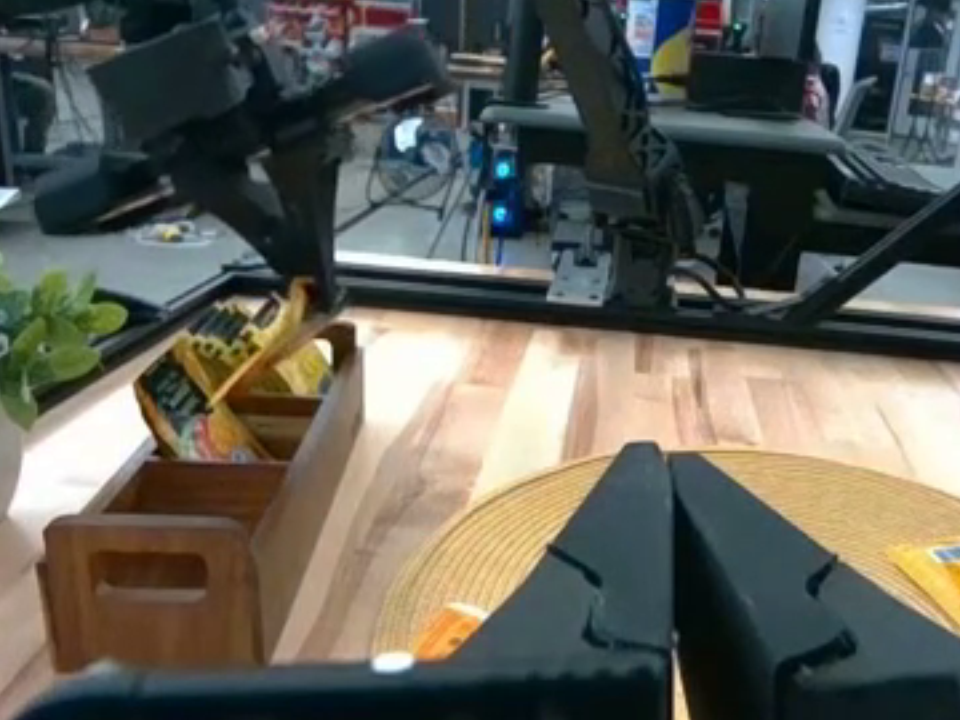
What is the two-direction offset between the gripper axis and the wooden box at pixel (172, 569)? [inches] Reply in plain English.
The sideways and vertical offset from the gripper's axis to the wooden box at pixel (172, 569) is 6.7 inches to the left and 5.4 inches down.
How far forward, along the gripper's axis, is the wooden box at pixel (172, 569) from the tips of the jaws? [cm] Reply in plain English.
The axial distance from the jaws to the wooden box at pixel (172, 569) is 17.6 centimetres.
